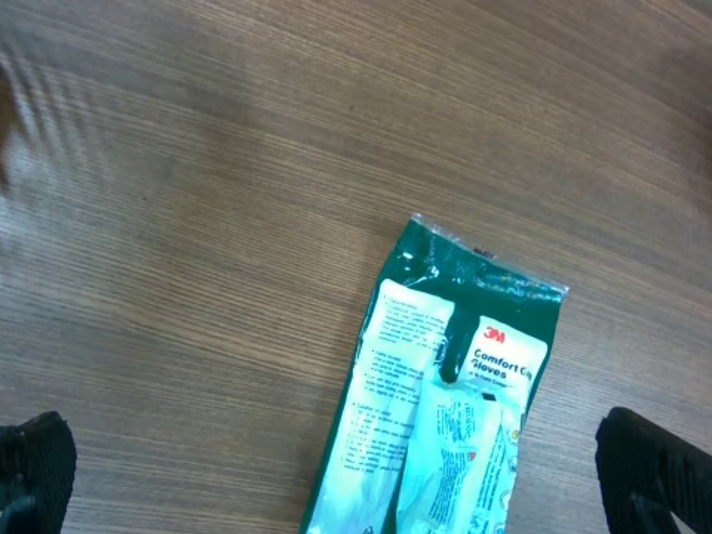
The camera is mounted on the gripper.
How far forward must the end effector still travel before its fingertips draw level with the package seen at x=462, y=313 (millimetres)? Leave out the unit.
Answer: 200
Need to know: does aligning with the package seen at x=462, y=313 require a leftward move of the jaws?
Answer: Nope
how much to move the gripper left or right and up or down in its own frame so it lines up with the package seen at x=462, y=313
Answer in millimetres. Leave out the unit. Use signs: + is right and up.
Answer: (75, -93)
